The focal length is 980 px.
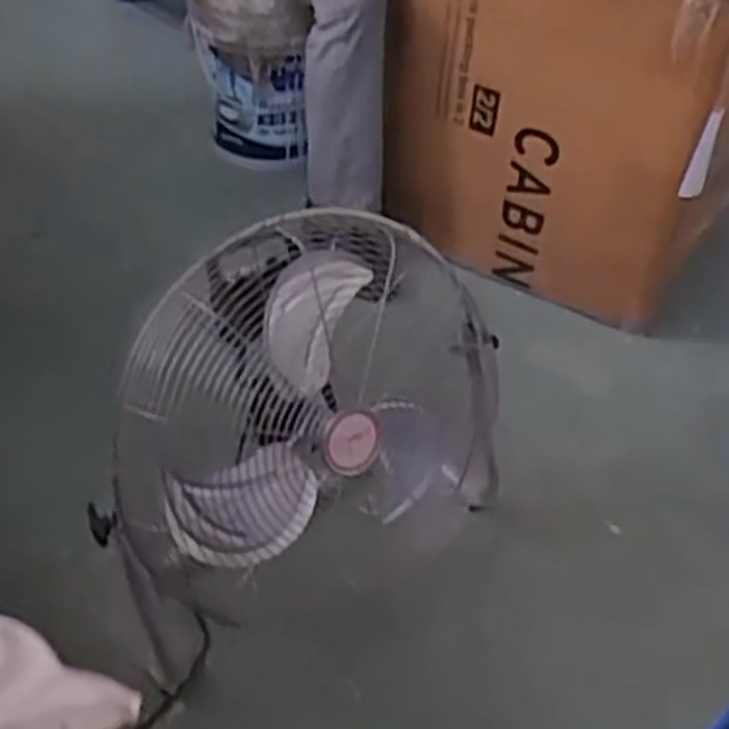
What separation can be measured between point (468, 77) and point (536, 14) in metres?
0.162

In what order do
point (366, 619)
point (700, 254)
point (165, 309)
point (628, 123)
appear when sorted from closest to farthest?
point (165, 309)
point (366, 619)
point (628, 123)
point (700, 254)

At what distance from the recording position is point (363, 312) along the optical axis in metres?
1.218

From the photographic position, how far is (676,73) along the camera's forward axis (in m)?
1.395

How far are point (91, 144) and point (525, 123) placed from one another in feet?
3.084

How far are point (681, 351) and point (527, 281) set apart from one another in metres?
0.292

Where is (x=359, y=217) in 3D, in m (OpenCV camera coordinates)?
(-0.006, -0.157, 1.045)

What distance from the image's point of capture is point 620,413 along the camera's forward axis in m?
1.699

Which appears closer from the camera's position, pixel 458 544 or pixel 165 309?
pixel 165 309

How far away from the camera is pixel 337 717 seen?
3.764 feet

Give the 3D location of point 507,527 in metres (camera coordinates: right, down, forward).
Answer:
(0.195, 0.222, 1.338)

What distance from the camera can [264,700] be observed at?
1.143 metres

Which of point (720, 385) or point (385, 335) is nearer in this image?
point (385, 335)

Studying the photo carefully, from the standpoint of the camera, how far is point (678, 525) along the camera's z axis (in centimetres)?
135.3

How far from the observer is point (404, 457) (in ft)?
3.774

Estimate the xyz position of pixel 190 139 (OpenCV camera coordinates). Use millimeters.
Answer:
(-362, -470, 2051)

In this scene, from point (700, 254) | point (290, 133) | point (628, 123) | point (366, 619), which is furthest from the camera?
point (290, 133)

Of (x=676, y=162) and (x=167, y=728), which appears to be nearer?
(x=167, y=728)

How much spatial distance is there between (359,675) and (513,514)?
0.319 metres

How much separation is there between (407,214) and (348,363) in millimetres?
543

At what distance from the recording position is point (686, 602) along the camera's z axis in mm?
1253

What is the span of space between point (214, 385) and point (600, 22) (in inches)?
30.53

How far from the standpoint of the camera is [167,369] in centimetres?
105.0
